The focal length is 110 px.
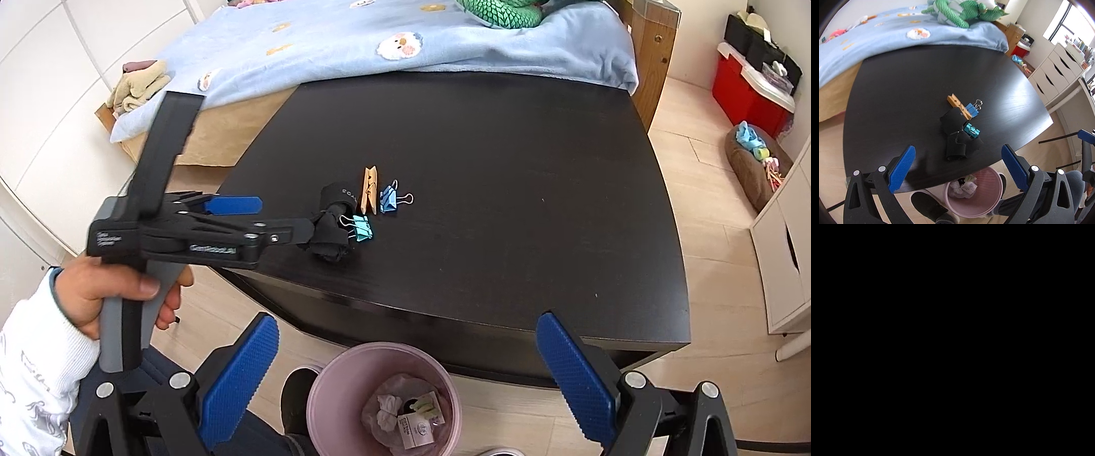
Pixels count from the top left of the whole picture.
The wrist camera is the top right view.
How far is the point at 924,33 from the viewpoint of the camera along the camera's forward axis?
0.280 m

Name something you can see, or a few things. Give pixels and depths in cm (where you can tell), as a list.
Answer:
- dark table (905, 96): 19.1 cm
- teal binder clip (972, 131): 17.6 cm
- wooden clothespin (959, 106)
- blue binder clip (972, 110): 19.9 cm

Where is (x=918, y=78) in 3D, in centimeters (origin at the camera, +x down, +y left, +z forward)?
(-7.5, 8.5, 22.0)

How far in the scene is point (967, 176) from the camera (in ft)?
1.438

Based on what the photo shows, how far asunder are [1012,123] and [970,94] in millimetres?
116

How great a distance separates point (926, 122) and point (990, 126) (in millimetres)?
122

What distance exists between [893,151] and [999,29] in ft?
2.037

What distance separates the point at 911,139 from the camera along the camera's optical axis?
156mm

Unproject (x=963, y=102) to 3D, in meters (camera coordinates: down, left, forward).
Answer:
(-0.019, -0.012, 0.213)

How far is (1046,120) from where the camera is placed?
25.9 cm

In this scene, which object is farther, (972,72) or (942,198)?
(942,198)

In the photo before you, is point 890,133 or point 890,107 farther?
point 890,107

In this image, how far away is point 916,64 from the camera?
243 millimetres

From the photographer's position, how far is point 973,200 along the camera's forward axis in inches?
14.39

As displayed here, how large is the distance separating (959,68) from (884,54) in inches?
9.83

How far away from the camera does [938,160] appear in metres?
0.149

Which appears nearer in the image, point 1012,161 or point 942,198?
point 1012,161

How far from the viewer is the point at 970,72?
0.268m
